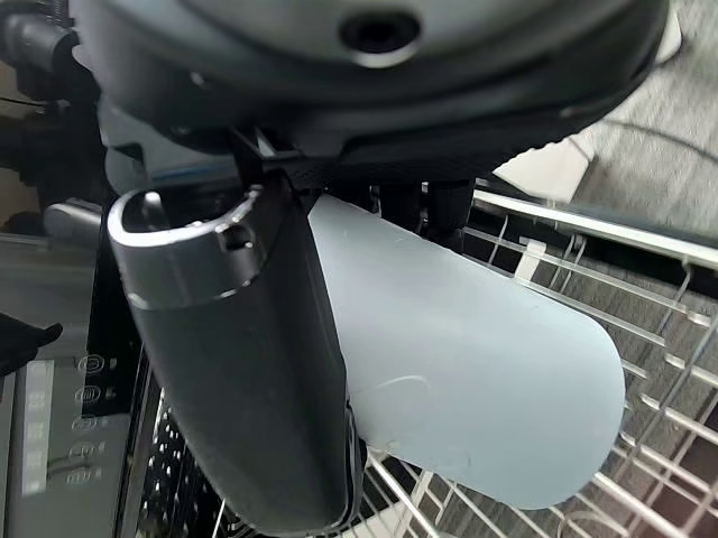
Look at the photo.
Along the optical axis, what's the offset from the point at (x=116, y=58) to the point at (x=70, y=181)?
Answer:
By about 14.1 centimeters.
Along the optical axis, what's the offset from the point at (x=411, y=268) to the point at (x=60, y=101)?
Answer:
By about 6.9 centimeters.
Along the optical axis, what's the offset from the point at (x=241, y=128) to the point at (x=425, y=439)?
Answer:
By about 4.6 centimeters.
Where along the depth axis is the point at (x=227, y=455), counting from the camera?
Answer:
The camera is 7.1 centimeters from the point at (x=227, y=455).
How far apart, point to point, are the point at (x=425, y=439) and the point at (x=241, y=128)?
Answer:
Roughly 9.1 centimeters in a straight line.
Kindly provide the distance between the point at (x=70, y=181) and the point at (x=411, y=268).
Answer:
Roughly 20.0 centimeters.
